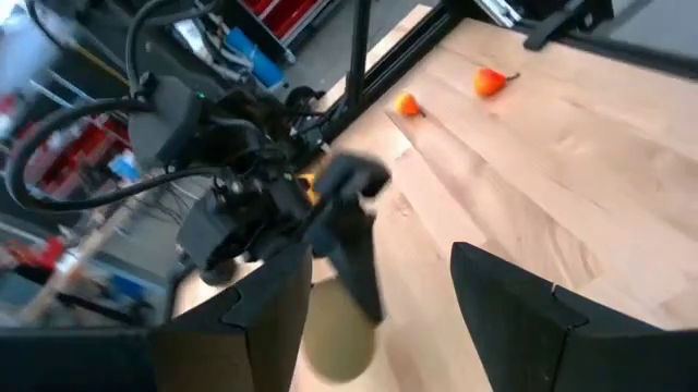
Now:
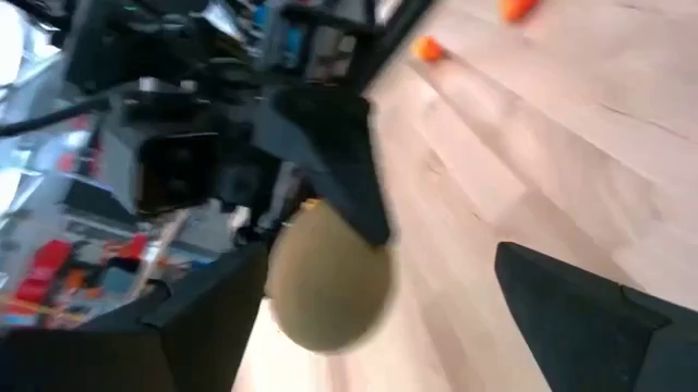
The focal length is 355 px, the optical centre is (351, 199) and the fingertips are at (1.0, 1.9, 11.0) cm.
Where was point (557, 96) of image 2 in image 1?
[516, 165]
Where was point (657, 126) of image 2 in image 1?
[592, 202]
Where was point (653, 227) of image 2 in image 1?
[586, 280]
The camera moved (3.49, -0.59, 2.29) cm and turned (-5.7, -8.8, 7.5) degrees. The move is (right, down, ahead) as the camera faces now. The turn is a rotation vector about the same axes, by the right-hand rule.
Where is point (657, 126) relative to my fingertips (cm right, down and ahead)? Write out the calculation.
Match in image 1: (592, 202)
Lens distortion: small
With the camera's turn undone = (592, 202) rotated by (5.7, 8.8, -7.5) degrees = (680, 125)
Shift in x = 680 − 657 = 23 px
Pixels from centre = 680 − 351 = 329 px
Depth = (focal length × move right − pixels from centre × move ahead) / shift = (355 × 3.49 − 329 × 2.29) / 23 = (1238.95 − 753.41) / 23 = 485.54 / 23 = 21.1 cm
Right of the camera ≈ 18.4 cm
Down from the camera ≈ -4.4 cm
Offset = (right, down, depth) − fingertips = (18.4, -4.4, 21.1) − (1.0, 1.9, 11.0) = (17.4, -6.3, 10.1) cm
If I closed now, would that point be between the fingertips? no
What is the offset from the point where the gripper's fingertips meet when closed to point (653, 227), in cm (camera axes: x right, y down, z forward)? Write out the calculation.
Match in image 1: (586, 280)
Lens distortion: small
With the camera's turn undone = (586, 280) rotated by (5.7, 8.8, -7.5) degrees = (677, 213)
Shift in x = 677 − 653 = 24 px
Pixels from centre = 677 − 351 = 326 px
Depth = (focal length × move right − pixels from centre × move ahead) / shift = (355 × 3.49 − 326 × 2.29) / 24 = (1238.95 − 746.54) / 24 = 492.41 / 24 = 20.5 cm
Right of the camera ≈ 17.7 cm
Down from the camera ≈ 1.6 cm
Offset = (right, down, depth) − fingertips = (17.7, 1.6, 20.5) − (1.0, 1.9, 11.0) = (16.7, -0.3, 9.5) cm
If I closed now, would that point be between the fingertips? no
